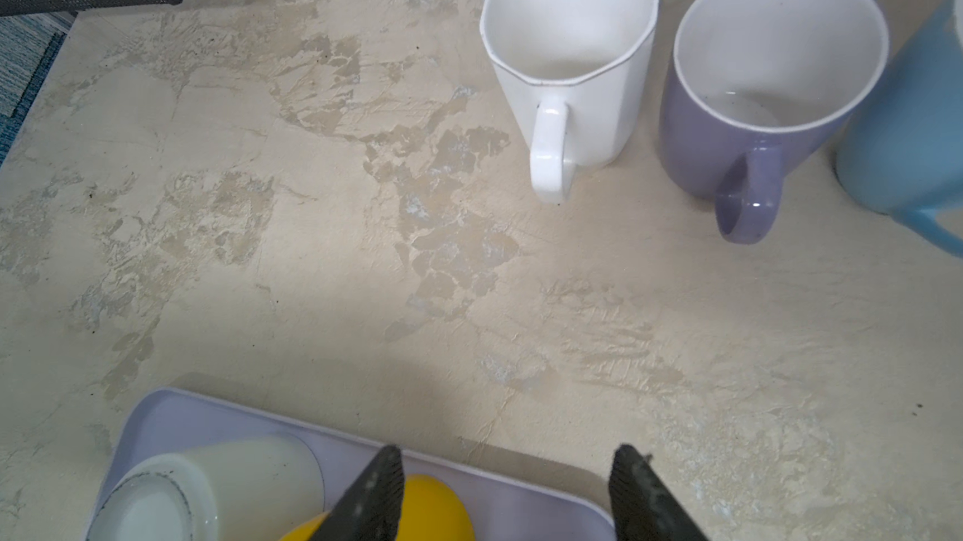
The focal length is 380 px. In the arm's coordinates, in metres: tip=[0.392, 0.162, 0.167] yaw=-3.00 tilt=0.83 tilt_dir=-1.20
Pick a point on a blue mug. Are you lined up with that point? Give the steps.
Blue mug: pixel (946, 140)
Spot straight below the gripper: (562, 429)
Error right in the picture: about 0.173 m
Error up in the picture: about 0.110 m
Picture right, in the arm's axes = (cos(yaw), sin(yaw)) = (cos(-3.00), sin(-3.00)) = (-0.990, -0.141)
Picture up, in the arm's axes = (-sin(yaw), cos(yaw)) = (0.141, -0.990)
Move = error right * picture right + error up * picture up = 0.173 * (-0.990, -0.141) + 0.110 * (0.141, -0.990) = (-0.156, -0.133) m
New position = tip + move = (0.392, 0.162) + (-0.156, -0.133) = (0.236, 0.029) m
Distance to move = sqrt((-0.156)^2 + (-0.133)^2) = 0.205 m
Lined up (within 0.02 m)? 0.205 >= 0.02, so no
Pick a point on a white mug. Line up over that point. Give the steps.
White mug: pixel (570, 3)
Spot straight below the gripper: (562, 429)
Error right in the picture: about 0.027 m
Error up in the picture: about 0.214 m
Picture right, in the arm's axes = (cos(yaw), sin(yaw)) = (cos(-3.00), sin(-3.00)) = (-0.990, -0.141)
Picture up, in the arm's axes = (-sin(yaw), cos(yaw)) = (0.141, -0.990)
Move = error right * picture right + error up * picture up = 0.027 * (-0.990, -0.141) + 0.214 * (0.141, -0.990) = (0.003, -0.216) m
New position = tip + move = (0.392, 0.162) + (0.003, -0.216) = (0.395, -0.054) m
Distance to move = sqrt(0.003^2 + (-0.216)^2) = 0.216 m
Lined up to begin with (within 0.02 m)? 0.216 >= 0.02, so no
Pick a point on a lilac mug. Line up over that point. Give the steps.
Lilac mug: pixel (782, 35)
Spot straight below the gripper: (562, 429)
Error right in the picture: about 0.140 m
Error up in the picture: about 0.192 m
Picture right, in the arm's axes = (cos(yaw), sin(yaw)) = (cos(-3.00), sin(-3.00)) = (-0.990, -0.141)
Picture up, in the arm's axes = (-sin(yaw), cos(yaw)) = (0.141, -0.990)
Move = error right * picture right + error up * picture up = 0.140 * (-0.990, -0.141) + 0.192 * (0.141, -0.990) = (-0.112, -0.210) m
New position = tip + move = (0.392, 0.162) + (-0.112, -0.210) = (0.280, -0.048) m
Distance to move = sqrt((-0.112)^2 + (-0.210)^2) = 0.238 m
Lined up to begin with (within 0.02 m)? 0.238 >= 0.02, so no
